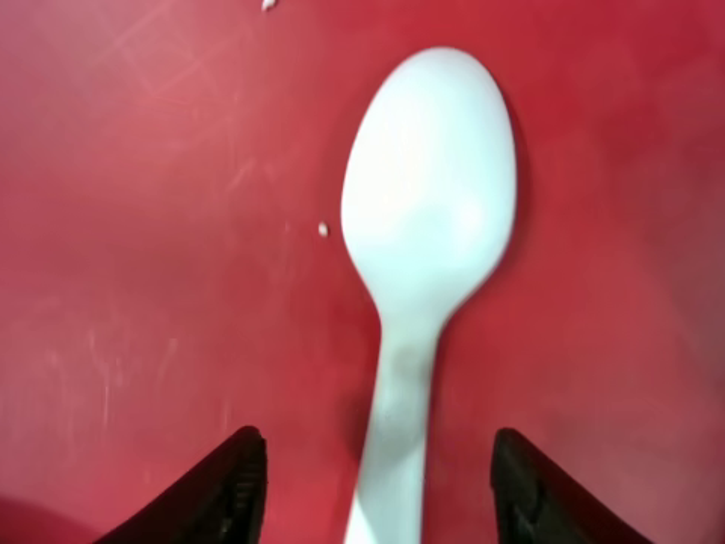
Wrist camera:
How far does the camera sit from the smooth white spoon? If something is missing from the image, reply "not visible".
9.7 cm

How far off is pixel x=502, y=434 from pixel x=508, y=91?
6.7 cm

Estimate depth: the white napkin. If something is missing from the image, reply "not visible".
not visible

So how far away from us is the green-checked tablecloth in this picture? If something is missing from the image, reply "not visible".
not visible

